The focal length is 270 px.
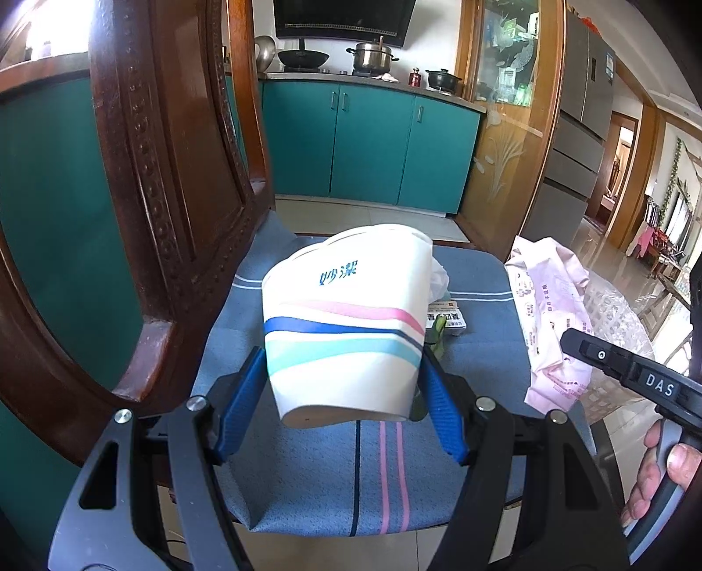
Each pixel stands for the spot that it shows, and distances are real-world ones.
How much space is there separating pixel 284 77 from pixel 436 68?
3.679ft

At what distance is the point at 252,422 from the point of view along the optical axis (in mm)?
191

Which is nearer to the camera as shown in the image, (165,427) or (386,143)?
(165,427)

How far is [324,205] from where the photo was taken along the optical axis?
1.559 m

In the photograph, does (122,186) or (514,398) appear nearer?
(122,186)

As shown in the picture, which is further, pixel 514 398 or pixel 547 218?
pixel 547 218

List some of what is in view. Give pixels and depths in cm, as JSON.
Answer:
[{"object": "striped paper cup", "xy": [346, 333], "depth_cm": 9.5}, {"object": "small printed box", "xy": [451, 317], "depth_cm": 27.8}, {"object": "chair seat", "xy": [306, 496], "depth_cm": 14.7}]

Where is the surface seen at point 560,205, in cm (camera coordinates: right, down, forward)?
(150.1, -53.0, 131.9)

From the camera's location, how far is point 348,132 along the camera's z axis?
132.2 centimetres

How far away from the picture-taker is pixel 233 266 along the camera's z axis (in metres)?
0.243

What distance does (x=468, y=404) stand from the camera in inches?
2.84

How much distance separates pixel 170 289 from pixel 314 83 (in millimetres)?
1455

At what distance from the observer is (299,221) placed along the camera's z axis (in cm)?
138.3

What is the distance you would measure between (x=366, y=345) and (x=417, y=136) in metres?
1.558

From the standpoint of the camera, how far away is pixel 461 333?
0.287m

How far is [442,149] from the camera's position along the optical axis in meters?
1.361

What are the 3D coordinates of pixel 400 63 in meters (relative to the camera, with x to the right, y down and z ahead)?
(0.421, -1.528, 1.384)

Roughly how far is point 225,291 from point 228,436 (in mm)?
179
